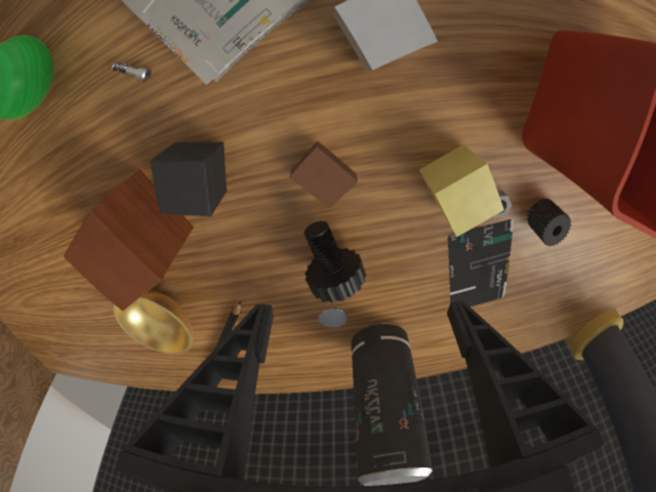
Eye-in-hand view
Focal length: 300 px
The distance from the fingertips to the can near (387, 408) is 12.6 centimetres.
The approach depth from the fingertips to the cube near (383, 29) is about 6.0 centimetres.
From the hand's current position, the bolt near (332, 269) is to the left.
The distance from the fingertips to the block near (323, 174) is 8.6 centimetres.
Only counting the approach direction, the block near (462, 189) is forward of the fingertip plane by 6.3 centimetres.
